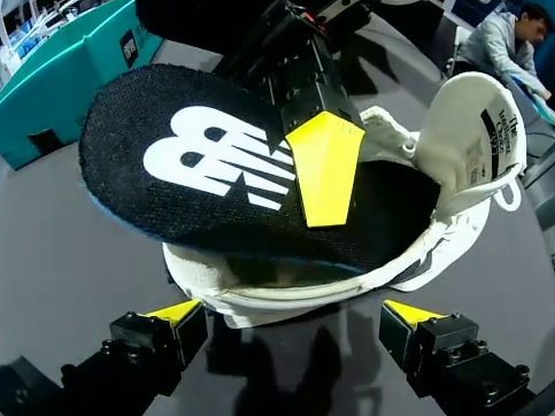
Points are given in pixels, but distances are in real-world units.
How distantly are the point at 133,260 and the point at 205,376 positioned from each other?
11.9 cm

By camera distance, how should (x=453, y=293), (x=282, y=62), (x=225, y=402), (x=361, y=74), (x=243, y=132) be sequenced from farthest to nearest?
(x=361, y=74) > (x=453, y=293) > (x=225, y=402) > (x=282, y=62) > (x=243, y=132)

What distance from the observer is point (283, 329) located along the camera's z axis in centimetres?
17.3

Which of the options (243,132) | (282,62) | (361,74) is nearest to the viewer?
(243,132)

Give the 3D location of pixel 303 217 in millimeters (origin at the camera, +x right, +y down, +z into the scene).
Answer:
(9, 3, 83)

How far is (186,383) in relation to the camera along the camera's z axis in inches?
5.84

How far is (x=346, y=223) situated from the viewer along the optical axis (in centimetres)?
9.8

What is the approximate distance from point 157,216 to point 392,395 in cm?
21.6

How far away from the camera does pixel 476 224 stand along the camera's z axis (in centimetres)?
16.2

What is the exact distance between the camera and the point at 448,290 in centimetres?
18.3

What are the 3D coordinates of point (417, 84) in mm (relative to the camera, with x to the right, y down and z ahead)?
(244, -228, 344)

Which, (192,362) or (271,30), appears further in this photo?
(192,362)

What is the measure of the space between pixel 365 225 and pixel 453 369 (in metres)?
0.073

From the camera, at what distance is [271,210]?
0.074m

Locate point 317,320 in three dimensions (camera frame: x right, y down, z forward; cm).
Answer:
(3.0, 8.9, 17.7)

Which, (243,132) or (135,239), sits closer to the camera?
(243,132)

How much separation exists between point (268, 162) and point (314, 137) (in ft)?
0.060

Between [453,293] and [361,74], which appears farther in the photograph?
[361,74]

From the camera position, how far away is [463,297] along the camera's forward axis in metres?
0.179

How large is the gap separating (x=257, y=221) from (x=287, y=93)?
5.4 cm

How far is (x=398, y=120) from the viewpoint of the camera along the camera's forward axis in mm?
288

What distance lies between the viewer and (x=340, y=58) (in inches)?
14.24

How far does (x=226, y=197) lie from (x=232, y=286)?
51 mm
